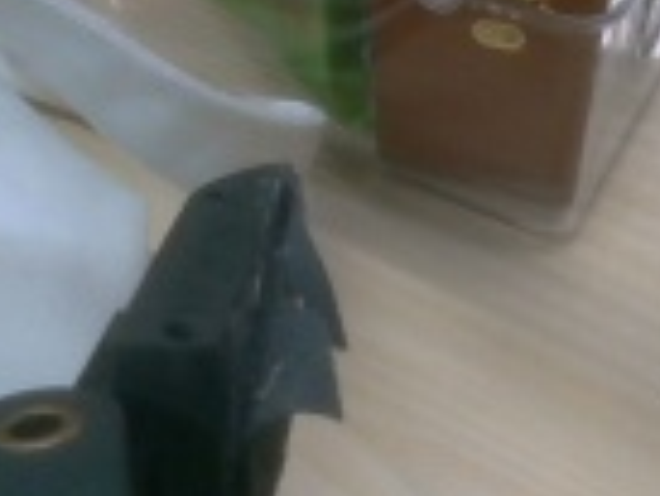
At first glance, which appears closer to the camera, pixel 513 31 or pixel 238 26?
pixel 513 31

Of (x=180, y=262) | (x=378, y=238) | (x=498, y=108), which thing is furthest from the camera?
(x=378, y=238)

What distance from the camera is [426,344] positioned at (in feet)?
0.854

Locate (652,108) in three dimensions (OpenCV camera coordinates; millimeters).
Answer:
(96, -41, 302)

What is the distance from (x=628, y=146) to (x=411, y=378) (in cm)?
9.7

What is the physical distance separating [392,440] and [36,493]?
187mm

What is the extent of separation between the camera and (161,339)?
2.86 inches

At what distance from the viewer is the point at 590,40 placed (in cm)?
21.9

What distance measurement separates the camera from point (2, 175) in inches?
9.53

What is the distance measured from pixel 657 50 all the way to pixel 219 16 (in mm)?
129

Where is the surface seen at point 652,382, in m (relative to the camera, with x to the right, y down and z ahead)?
(0.077, 0.032, 0.249)

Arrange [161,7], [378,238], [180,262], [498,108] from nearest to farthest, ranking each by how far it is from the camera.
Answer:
1. [180,262]
2. [498,108]
3. [378,238]
4. [161,7]

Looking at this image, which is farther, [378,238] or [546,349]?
[378,238]

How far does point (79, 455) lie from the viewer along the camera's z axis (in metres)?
0.066

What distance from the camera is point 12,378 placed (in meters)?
0.230

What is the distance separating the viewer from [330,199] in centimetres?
29.0

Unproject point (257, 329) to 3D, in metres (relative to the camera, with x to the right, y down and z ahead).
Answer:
(-0.005, 0.006, 0.081)

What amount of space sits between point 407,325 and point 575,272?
0.152 feet

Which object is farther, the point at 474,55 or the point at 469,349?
the point at 469,349

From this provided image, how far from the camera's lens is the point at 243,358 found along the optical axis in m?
0.076

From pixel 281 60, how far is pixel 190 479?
0.728 feet

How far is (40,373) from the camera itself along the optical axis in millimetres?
234

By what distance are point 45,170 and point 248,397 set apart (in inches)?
7.26
